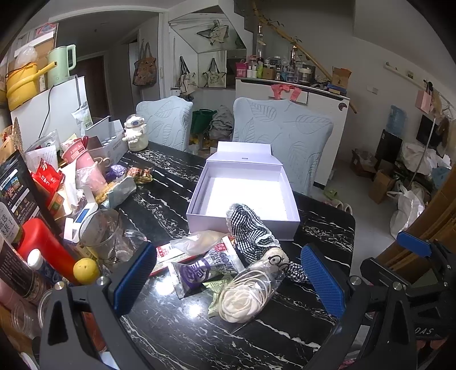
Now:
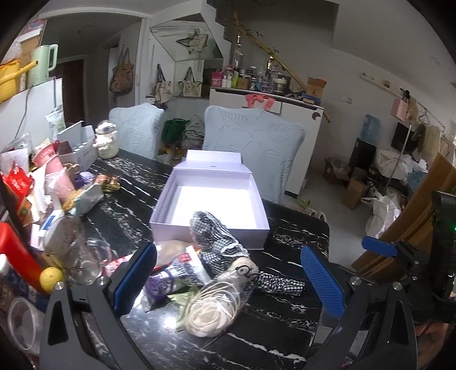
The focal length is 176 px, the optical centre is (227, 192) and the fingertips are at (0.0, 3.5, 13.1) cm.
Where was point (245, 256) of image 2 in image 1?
[277, 246]
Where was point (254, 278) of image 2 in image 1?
[284, 268]
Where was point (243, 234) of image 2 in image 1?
[275, 225]
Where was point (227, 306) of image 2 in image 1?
[258, 293]
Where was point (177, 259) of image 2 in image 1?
[213, 249]
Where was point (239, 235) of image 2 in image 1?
[272, 226]
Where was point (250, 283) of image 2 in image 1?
[281, 272]
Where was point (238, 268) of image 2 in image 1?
[270, 258]
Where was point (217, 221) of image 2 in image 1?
[252, 212]
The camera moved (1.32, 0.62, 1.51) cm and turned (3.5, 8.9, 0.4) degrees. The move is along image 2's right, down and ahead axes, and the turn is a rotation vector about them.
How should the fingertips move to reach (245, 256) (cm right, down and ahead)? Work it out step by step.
Match in image 1: (277, 246)
Lens distortion: small
Corrected for the turn = (277, 246) rotated by (-3.5, -8.9, -0.4) degrees = (250, 256)
Shift in x = 250 - 245 = 5 px, too small to triangulate
Depth ≈ 25.8 cm
Right of the camera ≈ 2.9 cm
Down from the camera ≈ 9.9 cm
From the fingertips = (right, down, depth) - fingertips = (2.9, 9.9, 25.8) - (0.0, 3.5, 13.1) = (2.9, 6.4, 12.7) cm
Would closing now pinch that exact spot? no
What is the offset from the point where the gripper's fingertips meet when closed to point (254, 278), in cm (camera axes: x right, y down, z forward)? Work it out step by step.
Match in image 1: (284, 268)
Lens distortion: too large to triangulate
Depth ≈ 24.5 cm
Right of the camera ≈ 4.2 cm
Down from the camera ≈ 13.3 cm
From the fingertips = (right, down, depth) - fingertips = (4.2, 13.3, 24.5) - (0.0, 3.5, 13.1) = (4.2, 9.8, 11.4) cm
Would closing now pinch that exact spot? no
